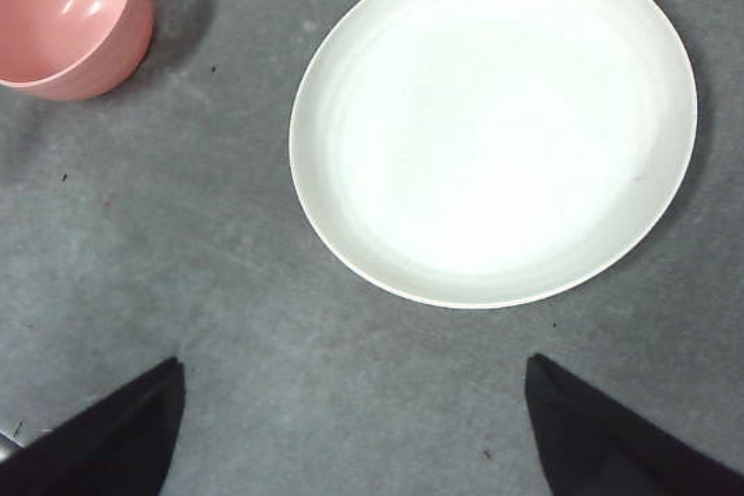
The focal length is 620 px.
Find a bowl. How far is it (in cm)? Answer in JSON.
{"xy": [65, 11], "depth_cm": 44.2}
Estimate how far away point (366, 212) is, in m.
0.34
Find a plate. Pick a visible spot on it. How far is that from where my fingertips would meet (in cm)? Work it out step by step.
Where the fingertips would meet: pixel (359, 377), depth ≈ 12.3 cm
Plate: pixel (493, 123), depth ≈ 33.7 cm
Forward = object depth - fingertip depth = 33.7 - 12.3 = 21.4 cm
Right of the fingertips ≈ 7.4 cm
Down from the fingertips ≈ -8.6 cm
Straight-line distance = sqrt(forward^2 + right^2 + down^2) = sqrt(21.4^2 + 7.4^2 + (-8.6)^2) = 24.2 cm
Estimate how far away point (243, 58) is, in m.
0.41
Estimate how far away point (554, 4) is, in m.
0.34
